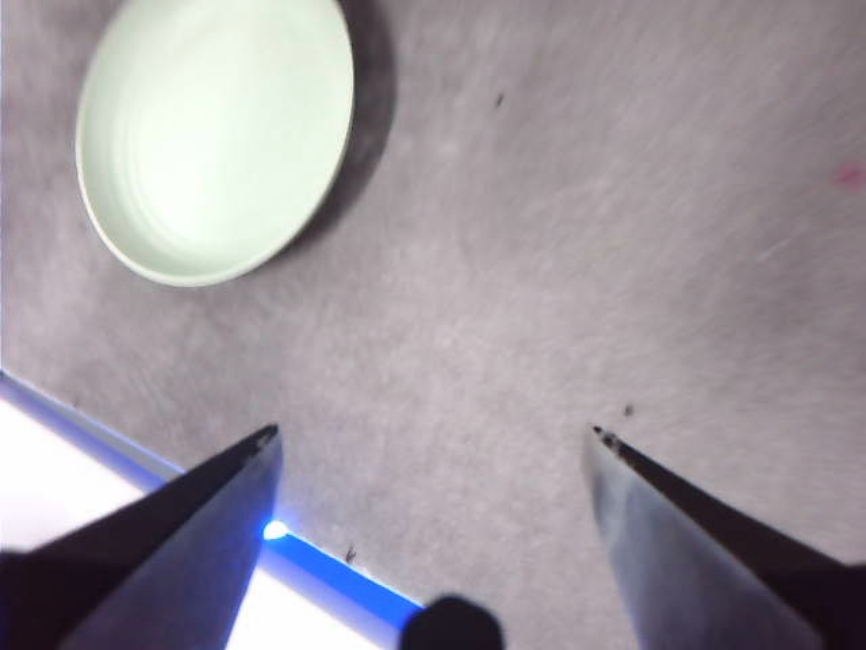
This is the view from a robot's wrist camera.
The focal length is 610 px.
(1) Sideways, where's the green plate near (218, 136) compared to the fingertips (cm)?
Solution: 13.5 cm left
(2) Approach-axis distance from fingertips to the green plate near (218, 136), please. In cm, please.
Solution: 27.1 cm
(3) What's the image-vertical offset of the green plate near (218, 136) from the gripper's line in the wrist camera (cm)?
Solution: 4.4 cm up
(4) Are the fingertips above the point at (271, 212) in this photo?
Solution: no
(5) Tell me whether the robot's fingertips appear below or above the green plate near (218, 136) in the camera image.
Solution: below
